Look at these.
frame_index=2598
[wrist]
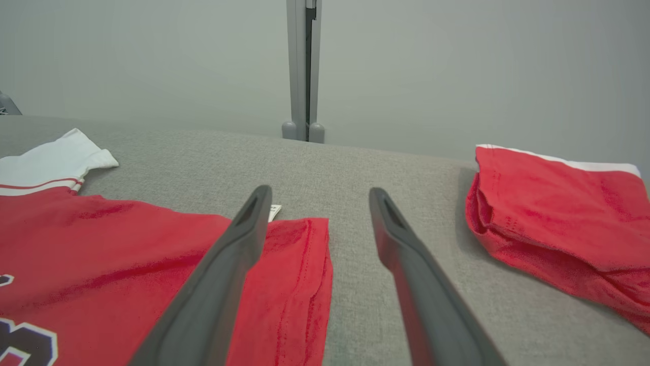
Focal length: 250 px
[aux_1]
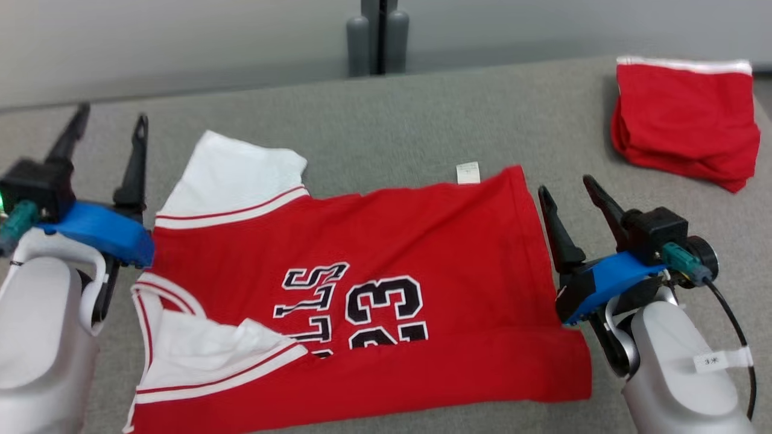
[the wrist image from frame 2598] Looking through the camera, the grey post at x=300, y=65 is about 22 inches away.
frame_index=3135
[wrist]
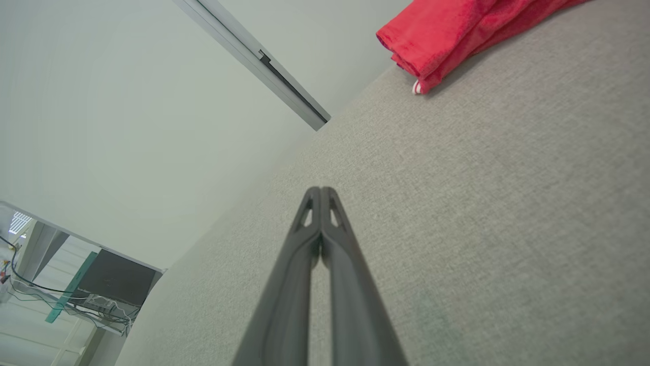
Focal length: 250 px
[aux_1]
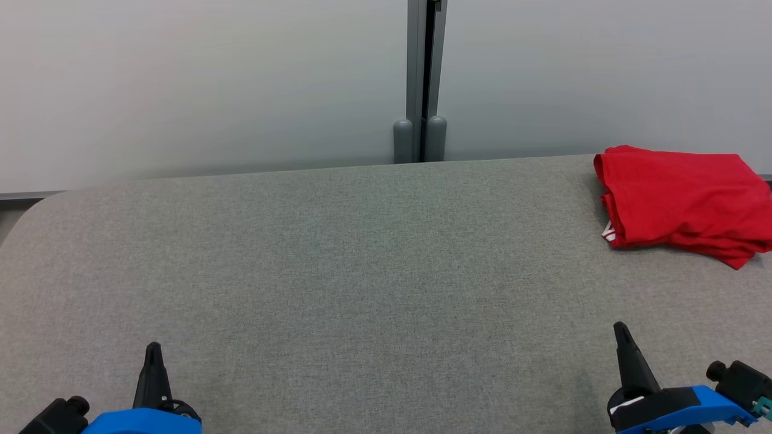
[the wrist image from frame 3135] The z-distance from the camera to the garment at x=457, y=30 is 8 inches.
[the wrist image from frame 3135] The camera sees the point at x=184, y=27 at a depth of 22 inches.
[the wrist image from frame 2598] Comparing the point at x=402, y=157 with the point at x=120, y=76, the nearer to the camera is the point at x=402, y=157.
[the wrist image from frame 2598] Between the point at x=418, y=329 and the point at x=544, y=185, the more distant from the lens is the point at x=544, y=185.
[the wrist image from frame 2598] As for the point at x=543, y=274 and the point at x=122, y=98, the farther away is the point at x=122, y=98.
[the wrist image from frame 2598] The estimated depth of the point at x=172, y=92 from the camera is 25 inches.
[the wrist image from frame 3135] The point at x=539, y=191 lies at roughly 5 inches from the camera.
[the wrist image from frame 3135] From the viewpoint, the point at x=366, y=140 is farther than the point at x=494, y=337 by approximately 7 inches.
